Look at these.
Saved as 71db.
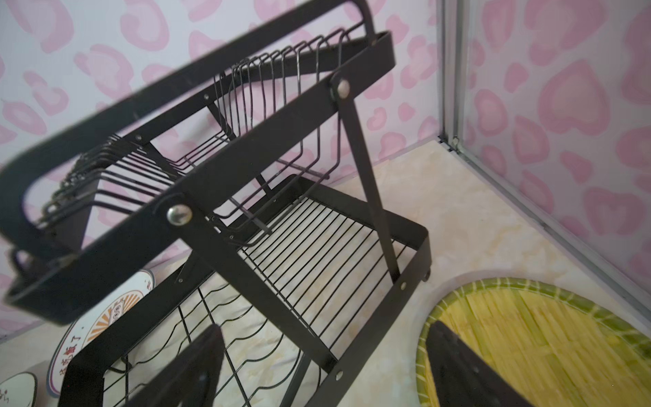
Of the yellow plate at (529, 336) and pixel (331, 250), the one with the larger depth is pixel (331, 250).
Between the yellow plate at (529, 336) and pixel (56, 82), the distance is 60.6 cm.
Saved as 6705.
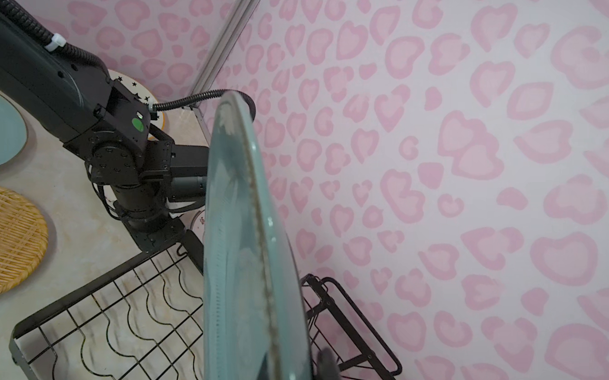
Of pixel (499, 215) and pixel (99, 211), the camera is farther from pixel (99, 211).
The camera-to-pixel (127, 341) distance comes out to 46.0 cm.
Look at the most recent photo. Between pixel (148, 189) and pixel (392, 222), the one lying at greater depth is pixel (392, 222).
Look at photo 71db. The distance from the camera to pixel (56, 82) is 30.1 cm.
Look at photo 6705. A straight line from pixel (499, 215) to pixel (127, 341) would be 60.0 cm long.
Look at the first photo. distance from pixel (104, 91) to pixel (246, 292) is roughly 38.0 cm
